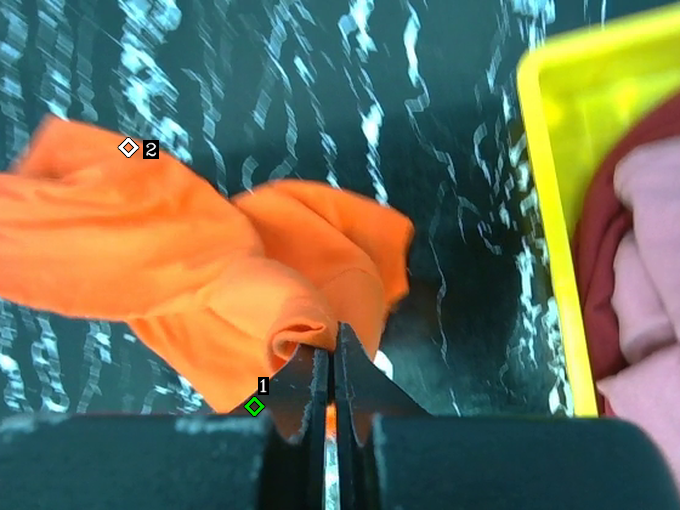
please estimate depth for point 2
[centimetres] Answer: about 42.4 centimetres
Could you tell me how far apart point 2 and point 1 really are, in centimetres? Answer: about 40.3 centimetres
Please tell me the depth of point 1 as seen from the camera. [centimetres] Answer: about 8.2 centimetres
